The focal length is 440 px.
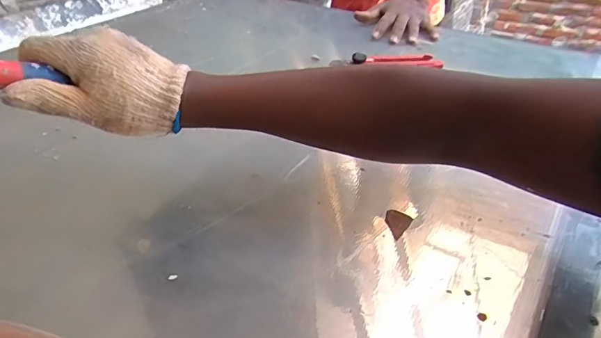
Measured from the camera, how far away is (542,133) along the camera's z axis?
0.329 metres

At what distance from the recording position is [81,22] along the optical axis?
0.828m

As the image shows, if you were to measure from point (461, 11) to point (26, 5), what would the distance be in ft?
7.653

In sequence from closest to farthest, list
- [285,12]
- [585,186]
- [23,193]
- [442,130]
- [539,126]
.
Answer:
[585,186] → [539,126] → [442,130] → [23,193] → [285,12]

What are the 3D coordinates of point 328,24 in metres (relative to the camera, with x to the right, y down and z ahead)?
(0.054, -0.278, 0.851)

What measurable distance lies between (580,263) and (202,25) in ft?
2.354

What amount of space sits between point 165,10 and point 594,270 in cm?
86.7

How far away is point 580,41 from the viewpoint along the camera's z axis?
2.359m

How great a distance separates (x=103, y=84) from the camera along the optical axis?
34.4 centimetres

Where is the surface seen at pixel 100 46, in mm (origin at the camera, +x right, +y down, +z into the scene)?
(-157, -97, 348)

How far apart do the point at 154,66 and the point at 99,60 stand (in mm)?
47

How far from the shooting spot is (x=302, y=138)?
0.412 metres

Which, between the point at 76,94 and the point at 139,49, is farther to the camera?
the point at 139,49

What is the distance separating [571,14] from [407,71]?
233.7cm

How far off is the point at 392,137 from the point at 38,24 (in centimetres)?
69.6

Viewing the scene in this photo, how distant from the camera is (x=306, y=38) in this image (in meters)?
0.884

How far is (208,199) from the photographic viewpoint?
1.382 feet

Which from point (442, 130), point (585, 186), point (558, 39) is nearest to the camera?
point (585, 186)

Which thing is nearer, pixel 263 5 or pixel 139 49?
pixel 139 49

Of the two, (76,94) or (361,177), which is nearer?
(76,94)

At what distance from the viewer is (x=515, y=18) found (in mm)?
2462

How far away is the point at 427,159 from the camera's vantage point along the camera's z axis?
402 millimetres

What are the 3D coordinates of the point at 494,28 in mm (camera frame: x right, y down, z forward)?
(1148, -832, 2611)
